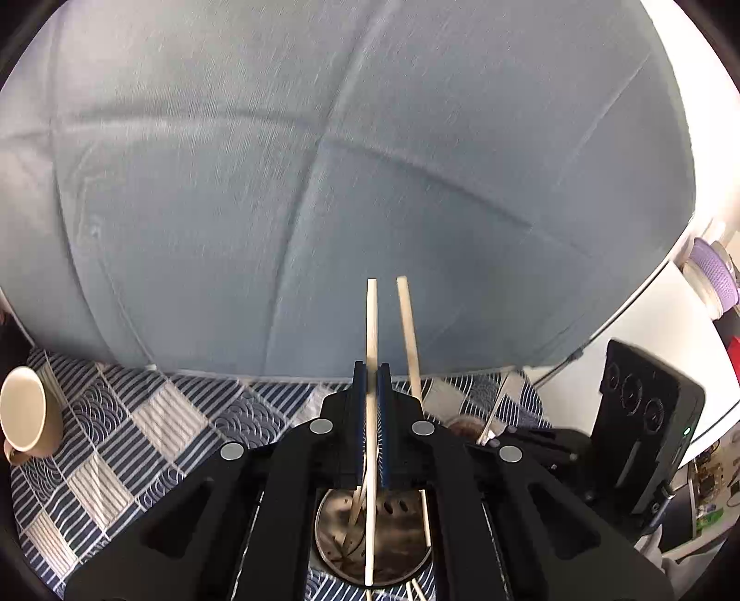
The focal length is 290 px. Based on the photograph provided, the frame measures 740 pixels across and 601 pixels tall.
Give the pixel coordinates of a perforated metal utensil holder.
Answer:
[402,522]

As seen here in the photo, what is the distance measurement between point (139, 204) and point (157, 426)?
0.849ft

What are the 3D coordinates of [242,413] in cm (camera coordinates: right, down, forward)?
(-15.6, 13.9, 30.8)

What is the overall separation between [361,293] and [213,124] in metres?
0.18

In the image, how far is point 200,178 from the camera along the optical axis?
13.5 cm

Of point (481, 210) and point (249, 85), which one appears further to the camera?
point (481, 210)

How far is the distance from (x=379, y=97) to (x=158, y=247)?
6.90 inches

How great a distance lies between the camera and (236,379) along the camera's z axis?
1.089 ft

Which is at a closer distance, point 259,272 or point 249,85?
point 249,85

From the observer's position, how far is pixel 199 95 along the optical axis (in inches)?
3.86

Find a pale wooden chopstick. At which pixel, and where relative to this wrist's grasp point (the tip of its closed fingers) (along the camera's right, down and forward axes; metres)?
(371, 323), offset (0.001, -0.024, 0.000)

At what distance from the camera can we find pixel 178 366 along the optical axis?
28.5cm

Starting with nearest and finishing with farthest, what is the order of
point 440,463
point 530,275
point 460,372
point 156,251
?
point 440,463 → point 156,251 → point 530,275 → point 460,372

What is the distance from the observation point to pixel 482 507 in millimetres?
46

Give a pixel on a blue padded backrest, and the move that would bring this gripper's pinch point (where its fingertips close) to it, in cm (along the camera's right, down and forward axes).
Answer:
(323, 184), offset (-2.7, -10.5, 3.1)

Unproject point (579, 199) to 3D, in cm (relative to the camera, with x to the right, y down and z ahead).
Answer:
(21.2, -10.2, 21.4)

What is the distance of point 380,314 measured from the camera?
11.07 inches

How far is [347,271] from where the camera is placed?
8.87 inches

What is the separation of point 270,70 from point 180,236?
0.402 feet

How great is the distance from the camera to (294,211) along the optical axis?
0.564 feet
